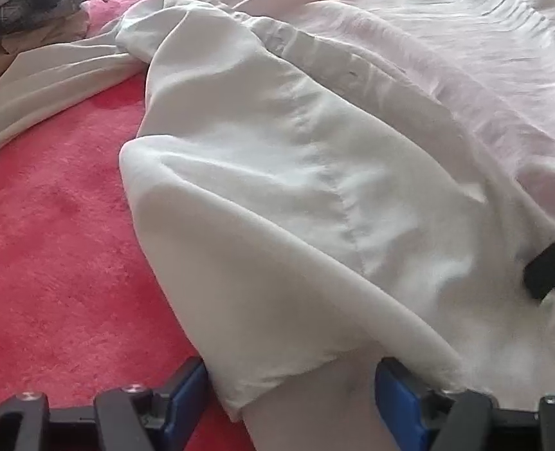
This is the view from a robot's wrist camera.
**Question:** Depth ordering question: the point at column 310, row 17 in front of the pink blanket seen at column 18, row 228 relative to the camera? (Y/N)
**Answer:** N.

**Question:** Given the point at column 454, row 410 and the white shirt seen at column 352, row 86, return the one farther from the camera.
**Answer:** The white shirt seen at column 352, row 86.

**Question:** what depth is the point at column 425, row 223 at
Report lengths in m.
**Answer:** 0.174 m.

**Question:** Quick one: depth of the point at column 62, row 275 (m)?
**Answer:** 0.201 m.

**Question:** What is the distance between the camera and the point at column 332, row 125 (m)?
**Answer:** 0.215 m.

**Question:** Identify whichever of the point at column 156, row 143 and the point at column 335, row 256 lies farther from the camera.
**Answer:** The point at column 156, row 143.

